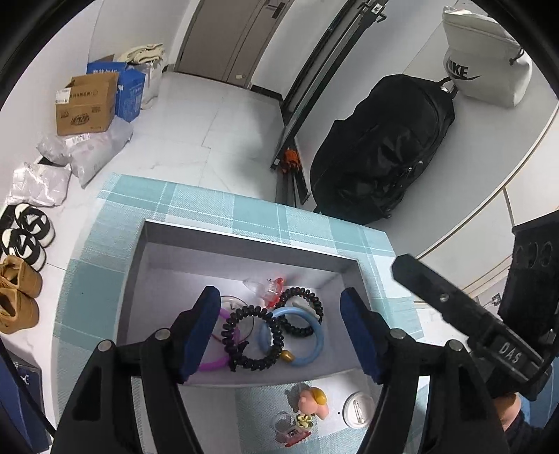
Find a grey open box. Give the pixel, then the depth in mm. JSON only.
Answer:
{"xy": [244, 249], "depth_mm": 157}

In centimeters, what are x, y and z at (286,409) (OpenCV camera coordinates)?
(0.6, 14.2, 13.6)

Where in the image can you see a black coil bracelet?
[250,337]

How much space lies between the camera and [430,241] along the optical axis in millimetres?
392

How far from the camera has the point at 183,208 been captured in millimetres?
212

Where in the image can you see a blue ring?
(310, 341)

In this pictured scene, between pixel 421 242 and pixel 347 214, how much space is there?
0.196 metres

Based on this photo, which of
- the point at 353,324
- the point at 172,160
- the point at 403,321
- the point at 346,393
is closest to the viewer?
the point at 353,324

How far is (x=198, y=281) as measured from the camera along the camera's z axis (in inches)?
6.81

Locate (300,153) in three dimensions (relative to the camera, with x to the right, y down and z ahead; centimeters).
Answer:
(12.5, -47.9, 115.3)

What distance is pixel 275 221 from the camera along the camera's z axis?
0.264 m

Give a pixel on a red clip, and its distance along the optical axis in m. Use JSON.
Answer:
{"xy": [274, 286], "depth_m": 0.188}

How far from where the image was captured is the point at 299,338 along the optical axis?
0.181 m

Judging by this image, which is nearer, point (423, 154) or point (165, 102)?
point (423, 154)

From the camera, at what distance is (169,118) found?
1.009 m

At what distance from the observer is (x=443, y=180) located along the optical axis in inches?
14.50

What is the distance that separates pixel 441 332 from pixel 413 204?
1.098 metres

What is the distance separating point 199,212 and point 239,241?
0.316ft

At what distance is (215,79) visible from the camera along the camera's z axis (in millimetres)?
1721

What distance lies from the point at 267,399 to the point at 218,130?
4.266 ft

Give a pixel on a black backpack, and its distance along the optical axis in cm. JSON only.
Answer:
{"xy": [380, 147], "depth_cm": 38.1}

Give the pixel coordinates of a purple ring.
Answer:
(215,364)

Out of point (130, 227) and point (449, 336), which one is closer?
point (130, 227)
